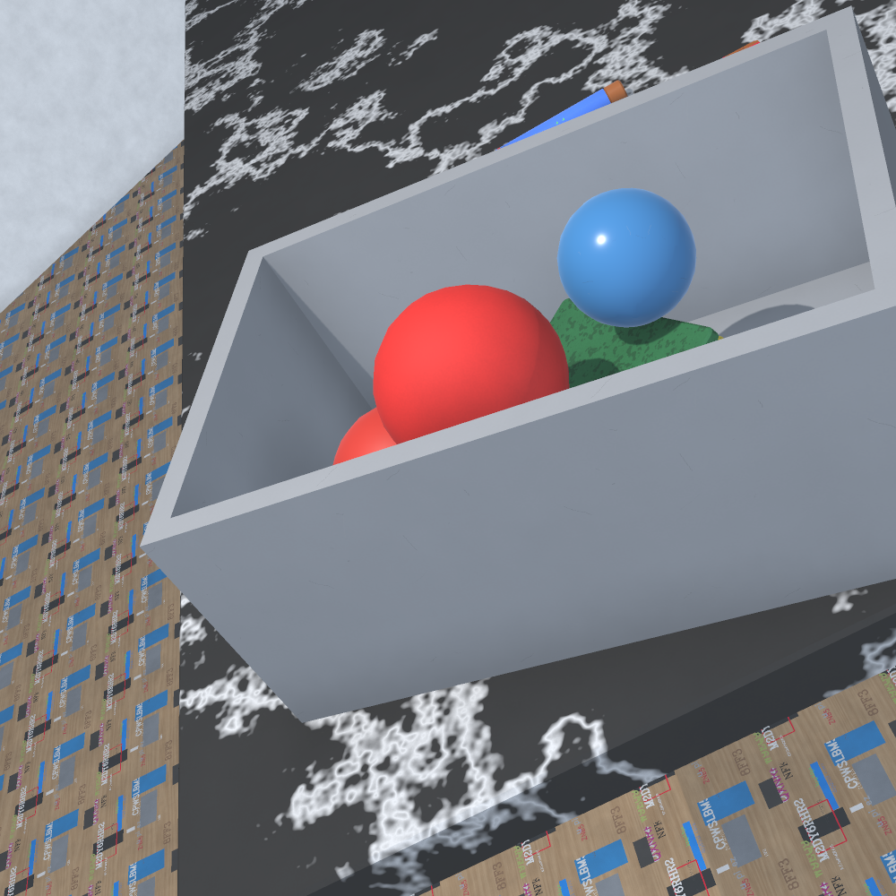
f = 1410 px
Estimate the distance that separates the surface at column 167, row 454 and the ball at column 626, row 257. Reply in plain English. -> Approximately 2.35 m.
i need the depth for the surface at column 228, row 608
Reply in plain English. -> Somewhere near 0.57 m.
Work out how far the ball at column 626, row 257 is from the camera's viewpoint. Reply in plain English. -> I'd estimate 0.55 m.
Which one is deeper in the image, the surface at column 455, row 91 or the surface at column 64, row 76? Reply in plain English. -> Farther: the surface at column 64, row 76
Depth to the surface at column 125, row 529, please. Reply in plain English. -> 2.69 m, roughly.
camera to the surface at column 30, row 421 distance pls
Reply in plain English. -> Looks like 3.24 m.
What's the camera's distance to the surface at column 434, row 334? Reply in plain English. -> That's 0.54 m.
